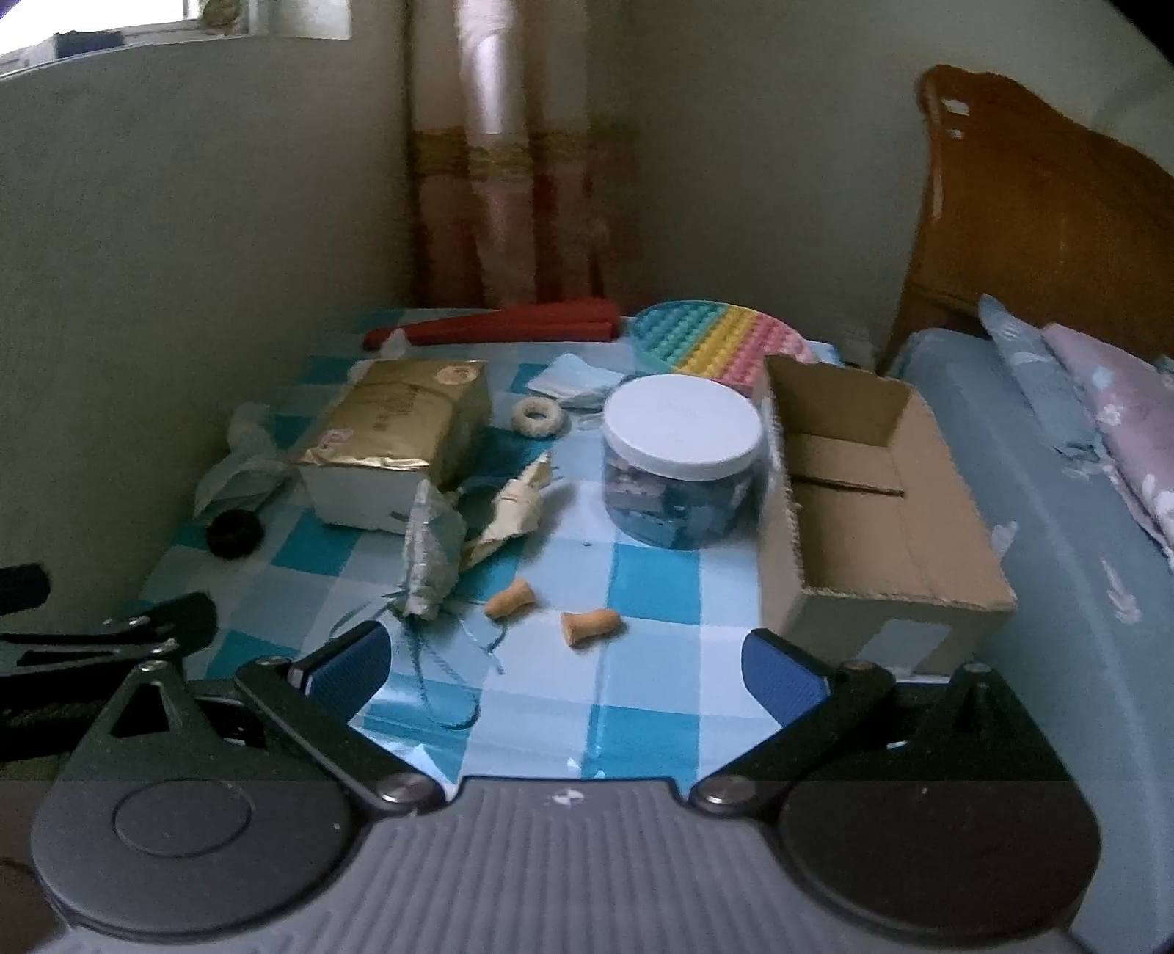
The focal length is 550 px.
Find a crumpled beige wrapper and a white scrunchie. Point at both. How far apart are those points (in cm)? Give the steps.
Crumpled beige wrapper: at (514, 507), depth ≈ 32.9 cm
White scrunchie: at (540, 419), depth ≈ 41.6 cm
Gap in the image plane ≈ 6.8 cm
Depth gap = 41.6 − 32.9 = 8.7 cm
Distance = √(gap in the image plane² + depth gap²) = √(6.8² + 8.7²) = 11.0 cm
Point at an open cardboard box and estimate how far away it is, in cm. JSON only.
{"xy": [874, 500], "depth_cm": 35.9}
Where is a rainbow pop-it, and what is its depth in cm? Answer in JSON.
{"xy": [716, 346], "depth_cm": 51.8}
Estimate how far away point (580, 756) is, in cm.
23.5
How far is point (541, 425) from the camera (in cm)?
41.2
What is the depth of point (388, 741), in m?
0.24
